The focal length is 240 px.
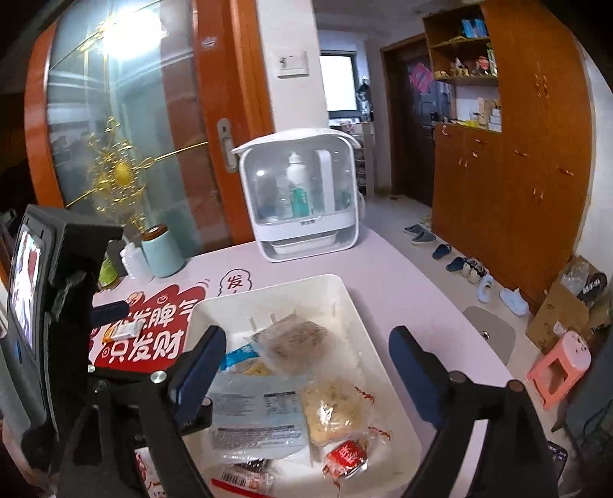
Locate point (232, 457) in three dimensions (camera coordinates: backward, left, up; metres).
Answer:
(-0.178, 0.080, -0.207)

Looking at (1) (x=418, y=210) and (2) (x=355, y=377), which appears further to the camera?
(1) (x=418, y=210)

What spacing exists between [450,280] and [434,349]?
1.456 m

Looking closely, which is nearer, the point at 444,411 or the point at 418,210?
the point at 444,411

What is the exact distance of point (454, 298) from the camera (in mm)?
1347

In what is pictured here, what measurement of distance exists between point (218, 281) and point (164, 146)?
0.440 metres

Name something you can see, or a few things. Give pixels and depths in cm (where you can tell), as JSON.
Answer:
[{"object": "bread bag", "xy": [332, 410], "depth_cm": 21.6}, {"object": "mint canister", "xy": [160, 249], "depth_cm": 56.1}, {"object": "small orange pack", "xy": [122, 330], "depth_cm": 40.3}, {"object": "pink stool", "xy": [559, 364]}, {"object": "red-labelled snack", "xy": [345, 456], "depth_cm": 18.2}, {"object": "white plastic bin", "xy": [268, 294], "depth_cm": 37.3}]

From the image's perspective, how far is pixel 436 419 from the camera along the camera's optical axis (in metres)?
0.062

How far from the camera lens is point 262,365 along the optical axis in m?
0.289

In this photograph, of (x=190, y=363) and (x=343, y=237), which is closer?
(x=190, y=363)

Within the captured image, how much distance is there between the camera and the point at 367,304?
1.417 ft

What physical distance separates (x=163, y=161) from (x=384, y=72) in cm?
304.4

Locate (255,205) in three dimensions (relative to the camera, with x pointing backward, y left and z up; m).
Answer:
(-0.504, 0.115, 0.129)

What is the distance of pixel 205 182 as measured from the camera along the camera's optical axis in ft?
2.056

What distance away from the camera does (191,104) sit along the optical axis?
1.607 feet

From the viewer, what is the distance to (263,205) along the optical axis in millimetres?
513

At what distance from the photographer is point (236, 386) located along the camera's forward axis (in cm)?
25.0

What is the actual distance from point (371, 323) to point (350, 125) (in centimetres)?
310.8
